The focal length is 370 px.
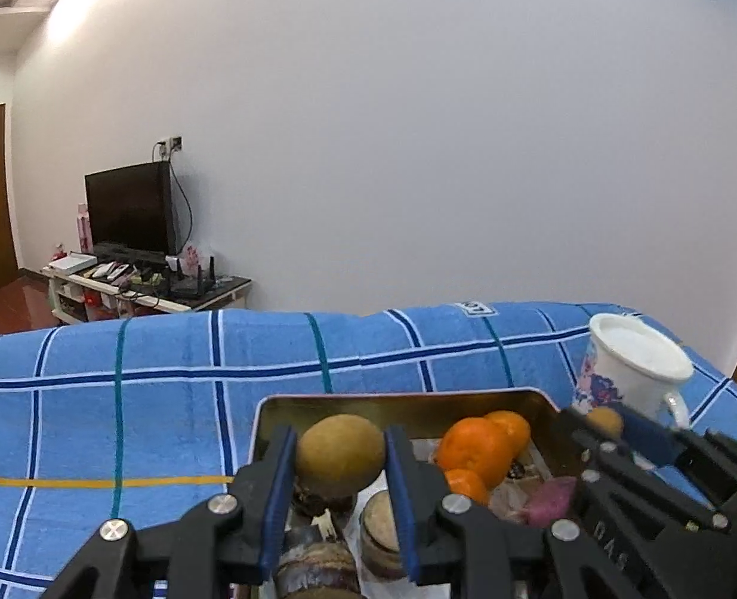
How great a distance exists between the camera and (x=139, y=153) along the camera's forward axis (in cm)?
154.5

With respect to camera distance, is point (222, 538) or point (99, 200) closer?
point (222, 538)

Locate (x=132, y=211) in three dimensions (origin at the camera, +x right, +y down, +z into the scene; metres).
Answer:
(-1.137, -0.470, 1.491)

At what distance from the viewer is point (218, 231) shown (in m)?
1.50

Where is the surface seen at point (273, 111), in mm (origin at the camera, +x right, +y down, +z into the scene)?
(-346, -737, 1244)

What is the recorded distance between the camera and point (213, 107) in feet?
4.34

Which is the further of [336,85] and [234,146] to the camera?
[234,146]

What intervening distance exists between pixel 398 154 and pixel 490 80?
0.41 m

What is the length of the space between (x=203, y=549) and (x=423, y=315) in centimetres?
27.3

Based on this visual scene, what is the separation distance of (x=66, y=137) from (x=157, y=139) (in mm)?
1199

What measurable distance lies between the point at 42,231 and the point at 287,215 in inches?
107.37

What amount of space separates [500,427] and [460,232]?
1018 mm

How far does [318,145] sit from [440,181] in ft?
1.48

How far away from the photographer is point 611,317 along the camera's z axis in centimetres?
26.2

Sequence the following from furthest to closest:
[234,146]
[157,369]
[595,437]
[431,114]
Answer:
[234,146], [431,114], [157,369], [595,437]

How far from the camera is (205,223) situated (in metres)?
1.52

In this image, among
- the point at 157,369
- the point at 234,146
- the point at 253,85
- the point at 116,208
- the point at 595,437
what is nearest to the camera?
the point at 595,437

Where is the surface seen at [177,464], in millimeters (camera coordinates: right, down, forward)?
(-124, 106, 197)

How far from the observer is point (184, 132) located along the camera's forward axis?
1.41 m

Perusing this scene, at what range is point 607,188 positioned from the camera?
3.038 feet

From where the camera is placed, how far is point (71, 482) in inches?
6.24

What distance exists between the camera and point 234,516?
0.06 metres

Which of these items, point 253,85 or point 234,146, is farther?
point 234,146
